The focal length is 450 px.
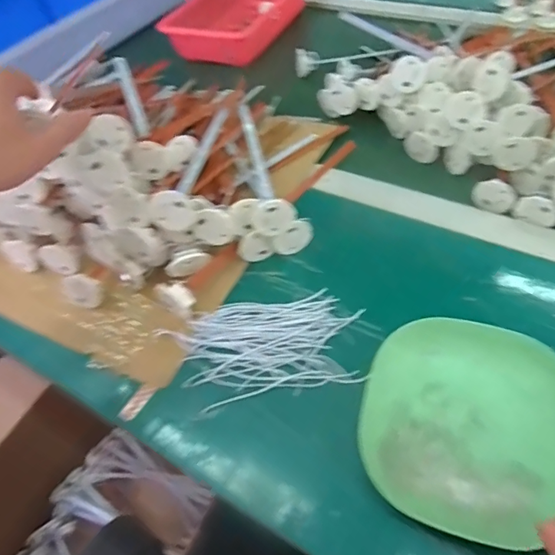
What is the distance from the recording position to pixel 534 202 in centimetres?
42.0

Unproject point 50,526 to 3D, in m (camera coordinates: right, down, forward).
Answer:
(-0.470, 0.516, 1.013)

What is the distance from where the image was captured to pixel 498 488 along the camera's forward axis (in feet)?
0.970

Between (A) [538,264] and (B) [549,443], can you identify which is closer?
(B) [549,443]

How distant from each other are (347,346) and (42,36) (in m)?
0.686

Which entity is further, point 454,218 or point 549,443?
point 454,218

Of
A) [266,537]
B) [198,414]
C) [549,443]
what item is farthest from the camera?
[266,537]

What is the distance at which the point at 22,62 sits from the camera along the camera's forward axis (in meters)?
0.683

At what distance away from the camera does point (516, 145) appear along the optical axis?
1.407 ft

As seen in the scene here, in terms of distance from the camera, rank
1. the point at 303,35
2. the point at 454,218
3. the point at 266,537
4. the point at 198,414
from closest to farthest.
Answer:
1. the point at 198,414
2. the point at 454,218
3. the point at 266,537
4. the point at 303,35

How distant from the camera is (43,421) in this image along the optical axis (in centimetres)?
95.0

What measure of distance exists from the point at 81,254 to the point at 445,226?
14.88 inches

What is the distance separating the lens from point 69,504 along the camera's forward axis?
3.393 ft

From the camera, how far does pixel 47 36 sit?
27.86 inches

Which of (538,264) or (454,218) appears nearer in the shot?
(538,264)

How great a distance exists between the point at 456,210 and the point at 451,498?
0.920 feet

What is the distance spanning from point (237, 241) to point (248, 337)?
0.097 m

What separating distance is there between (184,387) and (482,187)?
0.344 metres

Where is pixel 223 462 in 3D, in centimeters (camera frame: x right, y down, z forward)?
(-4.0, 13.9, 35.5)

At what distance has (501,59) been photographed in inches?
18.95

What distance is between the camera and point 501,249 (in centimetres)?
42.9

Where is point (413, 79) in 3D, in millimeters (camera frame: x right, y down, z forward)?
(157, -228, 495)

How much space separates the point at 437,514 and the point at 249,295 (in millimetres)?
236
